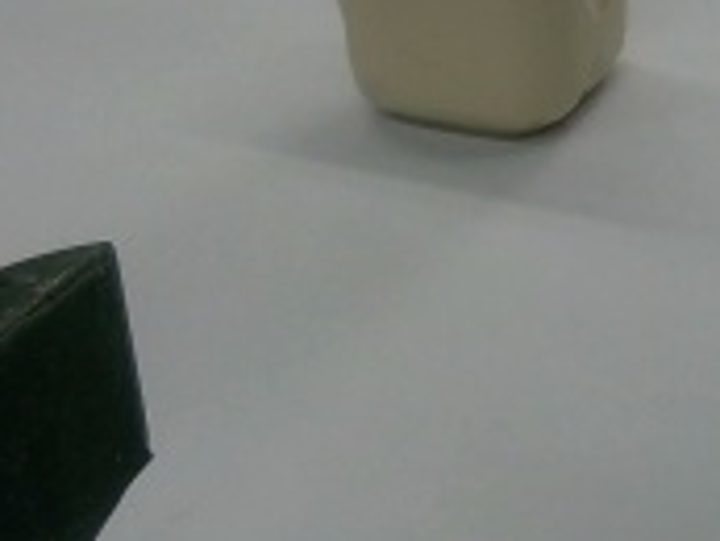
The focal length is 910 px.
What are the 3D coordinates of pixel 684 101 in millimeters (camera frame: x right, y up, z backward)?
(113, 59, -303)

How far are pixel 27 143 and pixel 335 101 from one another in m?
0.112

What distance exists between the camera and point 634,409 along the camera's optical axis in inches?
7.63

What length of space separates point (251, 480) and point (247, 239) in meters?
0.095

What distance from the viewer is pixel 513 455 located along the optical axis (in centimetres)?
19.1

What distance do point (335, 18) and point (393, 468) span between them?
26.7 centimetres

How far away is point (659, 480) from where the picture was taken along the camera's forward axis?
177mm

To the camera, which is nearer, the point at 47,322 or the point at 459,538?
the point at 47,322

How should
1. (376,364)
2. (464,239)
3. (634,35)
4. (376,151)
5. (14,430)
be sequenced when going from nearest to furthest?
(14,430) → (376,364) → (464,239) → (376,151) → (634,35)

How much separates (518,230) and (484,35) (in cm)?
6.2

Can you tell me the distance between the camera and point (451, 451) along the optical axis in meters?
0.196

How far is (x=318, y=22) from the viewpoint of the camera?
409 millimetres

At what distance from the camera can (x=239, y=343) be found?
0.788ft

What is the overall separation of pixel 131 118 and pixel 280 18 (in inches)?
3.85

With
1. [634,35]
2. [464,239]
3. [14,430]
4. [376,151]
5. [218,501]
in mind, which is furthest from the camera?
[634,35]

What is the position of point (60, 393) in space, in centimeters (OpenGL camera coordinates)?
(-2.5, -1.0, -8.2)

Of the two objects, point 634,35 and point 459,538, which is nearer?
point 459,538

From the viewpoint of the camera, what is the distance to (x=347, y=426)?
0.685 feet

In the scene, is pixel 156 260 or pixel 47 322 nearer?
pixel 47 322

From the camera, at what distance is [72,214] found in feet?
1.010

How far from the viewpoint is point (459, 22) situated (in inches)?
10.86

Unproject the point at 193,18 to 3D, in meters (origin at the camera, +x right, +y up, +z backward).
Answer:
(-0.073, 0.115, -0.436)

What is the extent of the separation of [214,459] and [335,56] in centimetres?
21.5
